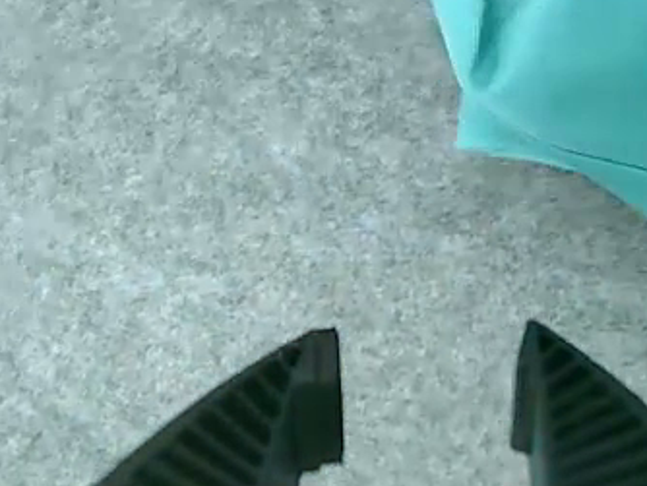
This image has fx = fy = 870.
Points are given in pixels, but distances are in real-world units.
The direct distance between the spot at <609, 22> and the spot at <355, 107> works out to 7.3 cm.
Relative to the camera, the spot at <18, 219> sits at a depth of 25.0 cm.
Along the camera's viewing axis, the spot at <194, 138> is 23.6 cm out.
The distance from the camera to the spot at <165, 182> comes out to 24.0 cm.
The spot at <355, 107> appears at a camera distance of 22.6 cm.
